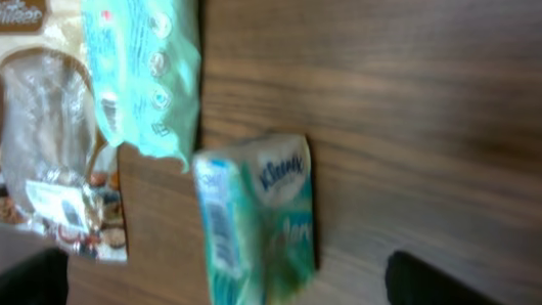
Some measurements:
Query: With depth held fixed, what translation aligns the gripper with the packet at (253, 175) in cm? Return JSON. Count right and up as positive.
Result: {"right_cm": 0.6, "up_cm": 1.0}
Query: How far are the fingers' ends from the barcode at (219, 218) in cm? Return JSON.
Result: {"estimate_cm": 3.4}
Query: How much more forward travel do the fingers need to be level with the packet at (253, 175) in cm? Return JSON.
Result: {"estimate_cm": 3.4}
